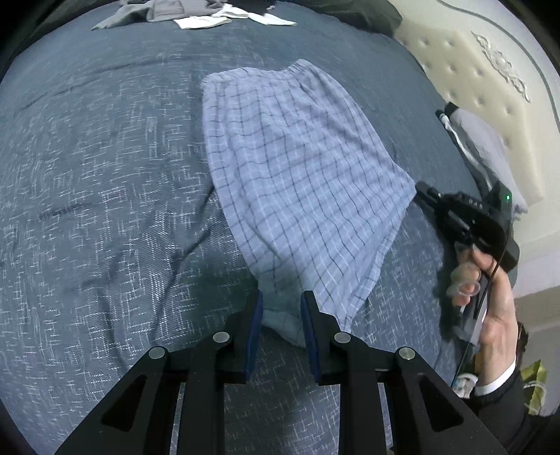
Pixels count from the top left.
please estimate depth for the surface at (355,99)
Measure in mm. 292 millimetres
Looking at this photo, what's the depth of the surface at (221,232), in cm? 16.0 centimetres
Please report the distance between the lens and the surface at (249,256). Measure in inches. 6.3 inches
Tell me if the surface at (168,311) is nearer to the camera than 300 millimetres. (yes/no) Yes
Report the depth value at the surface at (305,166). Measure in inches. 7.9 inches
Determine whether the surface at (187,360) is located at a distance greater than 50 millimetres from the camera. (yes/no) Yes
